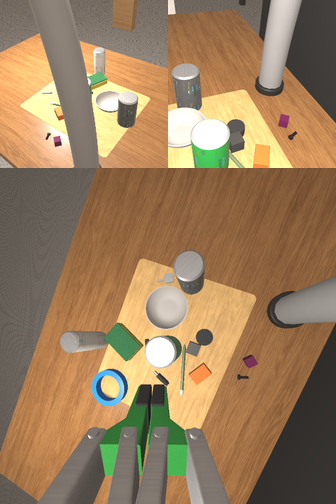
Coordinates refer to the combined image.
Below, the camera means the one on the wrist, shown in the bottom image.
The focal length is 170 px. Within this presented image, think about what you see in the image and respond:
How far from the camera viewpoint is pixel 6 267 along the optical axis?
4.534ft

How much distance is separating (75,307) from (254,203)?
1.953 feet

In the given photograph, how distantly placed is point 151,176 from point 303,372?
0.686m

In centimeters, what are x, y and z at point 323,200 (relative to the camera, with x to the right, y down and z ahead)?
(37.7, -32.8, 40.2)

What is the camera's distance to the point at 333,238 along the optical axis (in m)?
0.398

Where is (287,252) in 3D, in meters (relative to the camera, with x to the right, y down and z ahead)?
(0.300, -0.210, 0.418)

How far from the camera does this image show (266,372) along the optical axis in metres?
0.429

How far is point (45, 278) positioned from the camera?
4.283ft

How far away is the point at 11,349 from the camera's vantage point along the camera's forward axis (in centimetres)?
137.6

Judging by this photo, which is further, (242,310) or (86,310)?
(86,310)

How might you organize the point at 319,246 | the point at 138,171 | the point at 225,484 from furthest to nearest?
the point at 138,171, the point at 225,484, the point at 319,246

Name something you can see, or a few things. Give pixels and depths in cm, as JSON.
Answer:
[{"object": "plug", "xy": [161, 378], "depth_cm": 46.8}, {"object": "block", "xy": [200, 373], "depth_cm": 43.7}, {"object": "pen", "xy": [183, 369], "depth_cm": 46.1}, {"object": "bowl", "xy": [166, 307], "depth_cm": 47.5}, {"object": "cube", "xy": [193, 348], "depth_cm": 43.3}, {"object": "can", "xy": [162, 351], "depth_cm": 36.9}]

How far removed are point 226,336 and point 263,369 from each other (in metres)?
0.126

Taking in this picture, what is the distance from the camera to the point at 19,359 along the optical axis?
1.361m

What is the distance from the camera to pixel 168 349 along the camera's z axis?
1.201ft

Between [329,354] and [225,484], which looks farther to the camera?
[329,354]

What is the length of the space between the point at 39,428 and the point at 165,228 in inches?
30.36

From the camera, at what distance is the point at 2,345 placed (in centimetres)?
139.6
